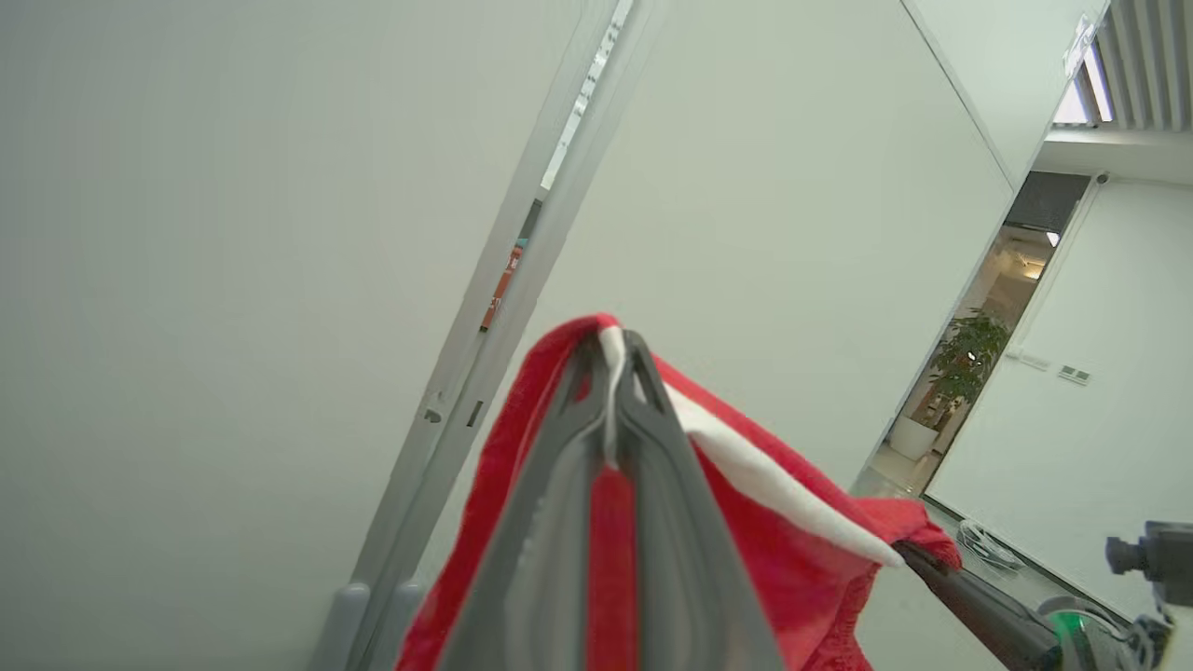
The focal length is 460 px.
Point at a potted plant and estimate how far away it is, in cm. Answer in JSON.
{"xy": [975, 338], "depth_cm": 360.7}
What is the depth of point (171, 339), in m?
0.376
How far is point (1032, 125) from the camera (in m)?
0.882
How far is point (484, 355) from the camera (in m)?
0.521
